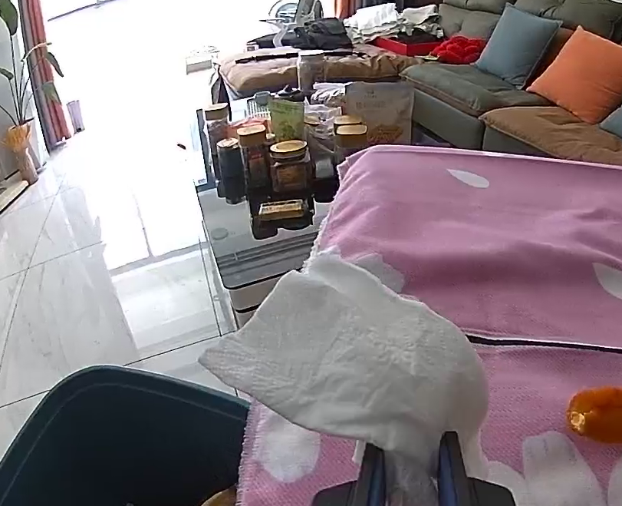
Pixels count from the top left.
Prompt: What's the depth to the spot at pixel column 156, row 277? Don't use digits.
Response: One hundred sixty-four centimetres

Prompt: Distance of the spot at pixel column 40, row 151 from the lens? Don't use digits.
Response: Two hundred eighty-eight centimetres

Prompt: which one is more distant the spot at pixel column 123, row 186 or the spot at pixel column 60, row 149
Response: The spot at pixel column 60, row 149

Prompt: Find the depth of the spot at pixel column 160, row 142. Don't use digits.
Response: Two hundred eighty-nine centimetres

Prompt: From the camera, how far is the spot at pixel column 339, row 505? Don't use digits.
Response: Nine centimetres

Prompt: I want to know how far the spot at pixel column 261, row 450 is from the camera. Don't use digits.
Response: Nineteen centimetres

Prompt: If you measured straight from the spot at pixel column 339, row 505 to the spot at pixel column 160, row 142 with a ruler, what would you get? Don't use digits.
Response: Three hundred six centimetres

Prompt: Please estimate how far the spot at pixel column 40, row 151 lies from the spot at pixel column 156, row 277. Don't use digits.
Response: Two hundred three centimetres

